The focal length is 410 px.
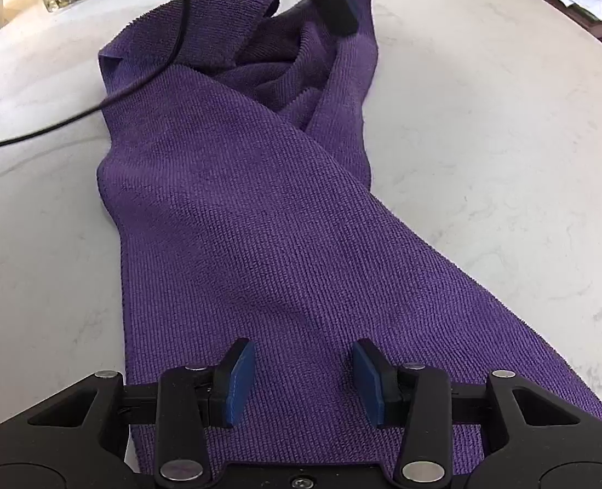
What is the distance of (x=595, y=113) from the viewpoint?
26.5 centimetres

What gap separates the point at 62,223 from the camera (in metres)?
0.197

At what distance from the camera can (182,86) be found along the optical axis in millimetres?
226

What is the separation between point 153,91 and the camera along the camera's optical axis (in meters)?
0.230

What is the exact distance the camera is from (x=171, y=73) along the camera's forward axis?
232mm

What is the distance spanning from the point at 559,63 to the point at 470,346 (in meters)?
0.312

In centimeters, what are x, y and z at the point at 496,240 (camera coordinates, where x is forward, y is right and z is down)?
(19.8, 10.2, -0.2)

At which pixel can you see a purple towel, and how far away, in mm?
(240, 223), 179 mm

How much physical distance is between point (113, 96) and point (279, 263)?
16.3 cm

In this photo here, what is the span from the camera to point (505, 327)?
0.483 feet

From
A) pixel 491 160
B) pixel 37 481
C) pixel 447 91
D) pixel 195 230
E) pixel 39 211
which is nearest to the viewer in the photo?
pixel 37 481

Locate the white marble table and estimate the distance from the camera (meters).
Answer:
(515, 168), 0.224 meters

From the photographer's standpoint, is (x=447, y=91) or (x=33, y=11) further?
(x=33, y=11)

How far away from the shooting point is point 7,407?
0.476ft

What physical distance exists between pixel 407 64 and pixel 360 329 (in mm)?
206

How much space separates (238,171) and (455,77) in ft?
0.599

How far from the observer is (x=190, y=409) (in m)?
0.073

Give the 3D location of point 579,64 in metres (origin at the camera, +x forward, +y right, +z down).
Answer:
(0.304, 0.271, -0.178)

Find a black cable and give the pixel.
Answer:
(75,118)

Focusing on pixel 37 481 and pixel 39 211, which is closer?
pixel 37 481
